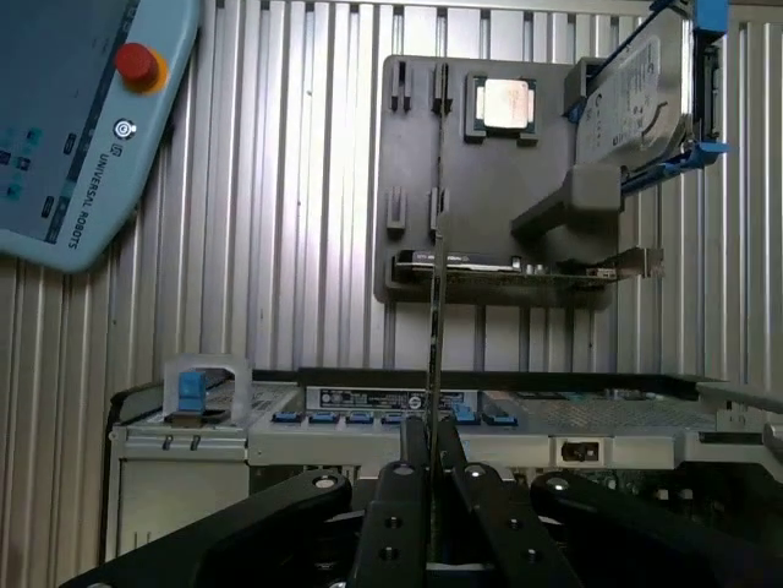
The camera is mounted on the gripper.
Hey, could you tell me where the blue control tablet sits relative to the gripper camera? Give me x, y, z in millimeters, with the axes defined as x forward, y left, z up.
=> (388, 244, 189)
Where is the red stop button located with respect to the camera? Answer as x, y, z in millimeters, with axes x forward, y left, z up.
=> (368, 197, 185)
